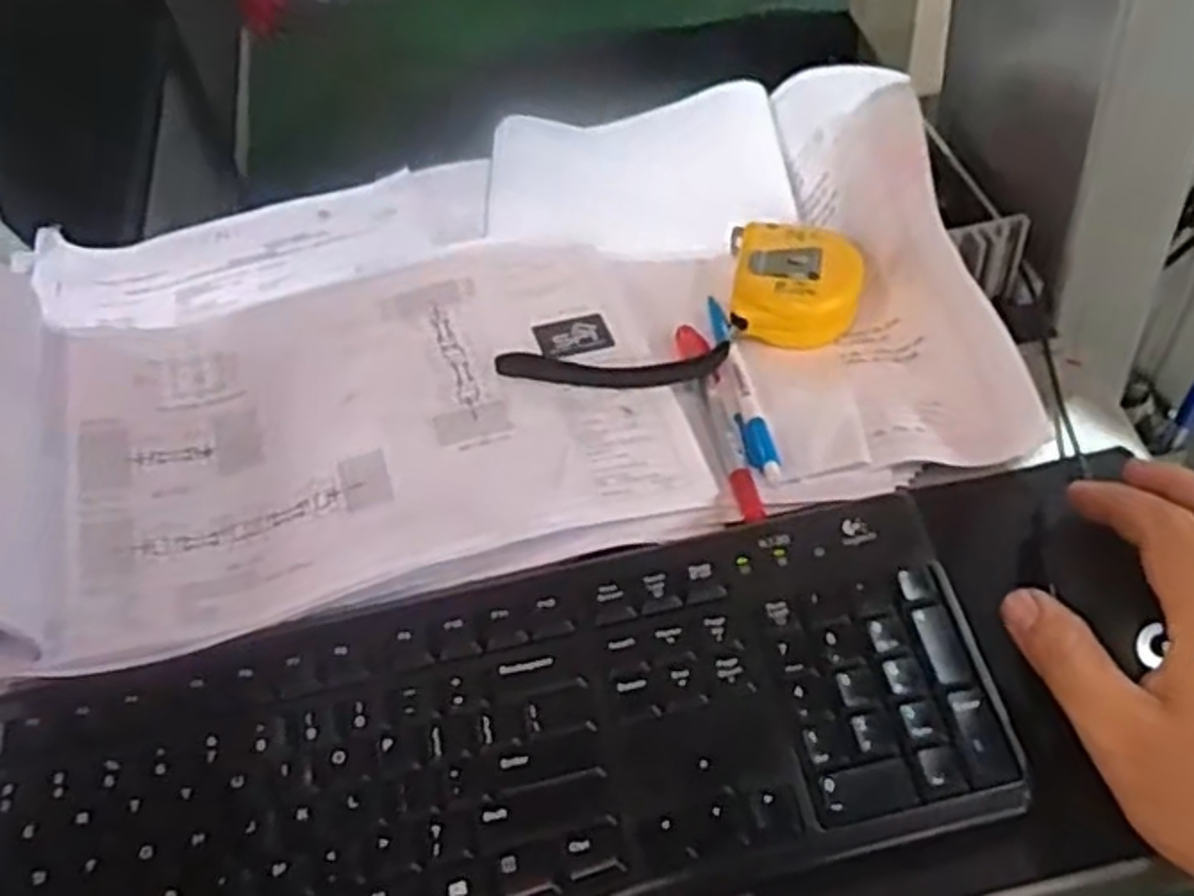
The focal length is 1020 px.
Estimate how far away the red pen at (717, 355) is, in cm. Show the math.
Opposite edges: (699, 329), (740, 517)
Physical span across the view ~ 9.0 cm
Span in pixels = sqrt((740 - 699)**2 + (517 - 329)**2) = 192 px
Depth = focal length * physical span / span in pixels = 1020 * 9.0 / 192 = 47.8 cm
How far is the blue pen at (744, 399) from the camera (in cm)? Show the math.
Opposite edges: (709, 297), (770, 481)
Physical span across the view ~ 9.3 cm
Span in pixels = sqrt((770 - 709)**2 + (481 - 297)**2) = 194 px
Depth = focal length * physical span / span in pixels = 1020 * 9.3 / 194 = 48.9 cm
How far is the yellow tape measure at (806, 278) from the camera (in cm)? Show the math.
Opposite edges: (731, 284), (865, 284)
Physical span across the view ~ 6.8 cm
Span in pixels = 865 - 731 = 134 px
Depth = focal length * physical span / span in pixels = 1020 * 6.8 / 134 = 51.8 cm
